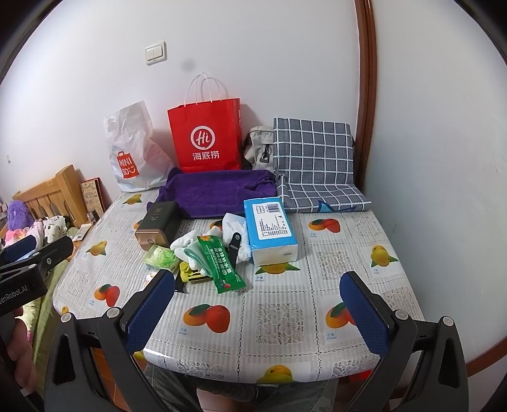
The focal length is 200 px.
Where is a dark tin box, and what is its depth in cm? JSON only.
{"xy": [158, 225], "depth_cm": 39.5}
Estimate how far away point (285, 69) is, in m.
0.555
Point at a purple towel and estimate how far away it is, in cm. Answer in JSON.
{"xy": [222, 193], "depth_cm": 59.5}
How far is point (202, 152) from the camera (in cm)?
62.9
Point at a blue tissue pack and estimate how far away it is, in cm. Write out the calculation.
Location: (271, 230)
Endpoints: (248, 235), (291, 226)
Apparent size = √((291 − 248)² + (235 − 226)²) = 44 px
Physical size ≈ 8.8 cm
Distance from the camera = focal length × physical size ÷ apparent size = 200 × 8.8 ÷ 44 = 40.0 cm
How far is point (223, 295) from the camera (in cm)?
33.2
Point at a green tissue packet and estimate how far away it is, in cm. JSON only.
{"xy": [160, 258], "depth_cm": 36.7}
